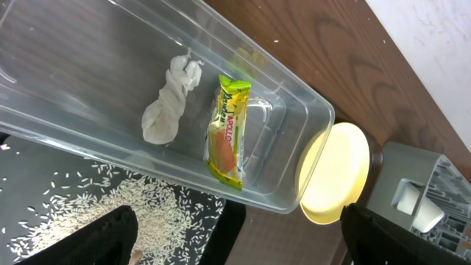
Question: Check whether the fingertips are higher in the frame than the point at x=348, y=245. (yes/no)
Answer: Yes.

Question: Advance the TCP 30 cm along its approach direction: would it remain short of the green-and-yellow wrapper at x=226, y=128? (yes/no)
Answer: no

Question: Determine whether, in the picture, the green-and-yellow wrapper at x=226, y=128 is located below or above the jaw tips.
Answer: The green-and-yellow wrapper at x=226, y=128 appears above the jaw tips in the picture.

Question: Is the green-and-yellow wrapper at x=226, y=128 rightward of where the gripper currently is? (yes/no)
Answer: no

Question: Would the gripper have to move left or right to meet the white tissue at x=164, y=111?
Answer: Aligning the TCP with the white tissue at x=164, y=111 requires a shift to the left.

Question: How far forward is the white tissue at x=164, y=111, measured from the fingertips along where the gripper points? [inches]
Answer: The approach-axis offset between the TCP and the white tissue at x=164, y=111 is 6.3 in.

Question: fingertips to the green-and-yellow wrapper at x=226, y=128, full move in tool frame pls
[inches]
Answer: The fingertips will meet the green-and-yellow wrapper at x=226, y=128 after a gripper-frame move of 0.5 in left, 1.5 in down and 6.5 in forward.

